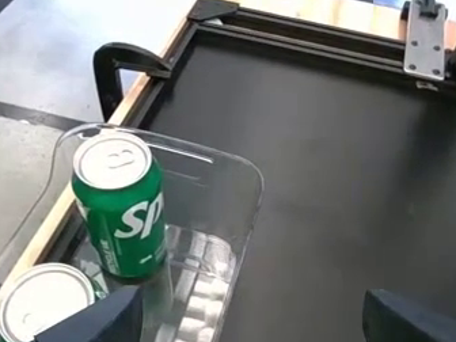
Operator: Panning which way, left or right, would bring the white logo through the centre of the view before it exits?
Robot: left
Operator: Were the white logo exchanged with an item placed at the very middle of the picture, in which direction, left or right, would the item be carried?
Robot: left
